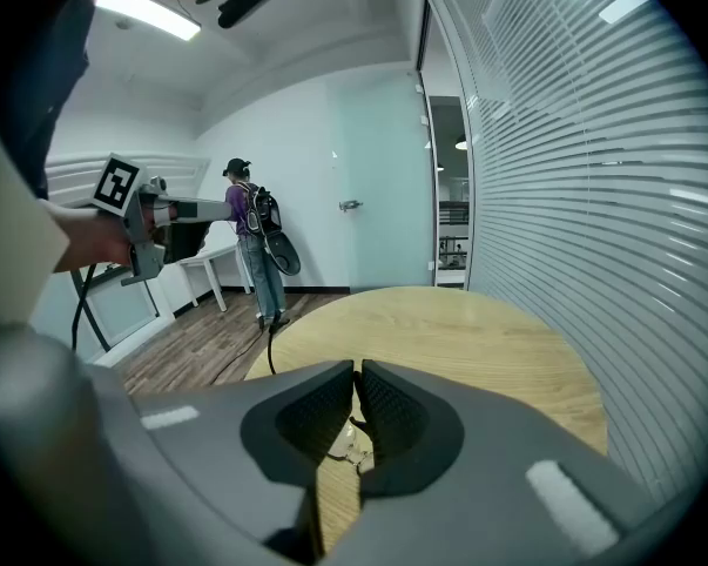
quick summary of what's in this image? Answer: A gripper's dark jaws are over a round light-wood table in an office-like room, with a hand holding another device with a square marker on the left, a person in a cap and purple top standing in the background, and blinds on the right.
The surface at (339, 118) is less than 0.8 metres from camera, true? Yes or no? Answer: No.
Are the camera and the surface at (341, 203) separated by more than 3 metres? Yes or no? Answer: No.
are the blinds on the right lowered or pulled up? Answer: The blinds on the right are lowered.
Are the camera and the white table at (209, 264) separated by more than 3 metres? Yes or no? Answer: No.
